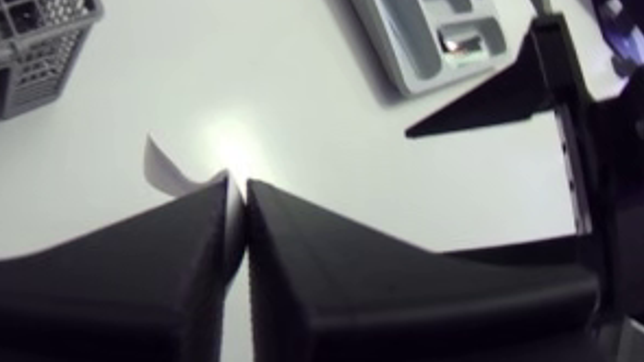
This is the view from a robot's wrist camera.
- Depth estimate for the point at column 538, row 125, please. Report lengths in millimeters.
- Roughly 738 millimeters from the viewpoint.
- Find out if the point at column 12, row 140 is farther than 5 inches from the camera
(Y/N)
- Y.
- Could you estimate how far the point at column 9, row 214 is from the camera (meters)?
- The depth is 0.277 meters.
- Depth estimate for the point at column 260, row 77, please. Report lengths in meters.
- 0.432 meters from the camera.
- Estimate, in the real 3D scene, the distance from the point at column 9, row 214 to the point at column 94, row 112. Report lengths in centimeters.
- That's roughly 10.1 centimeters.
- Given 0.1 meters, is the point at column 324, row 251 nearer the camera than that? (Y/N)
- Y.
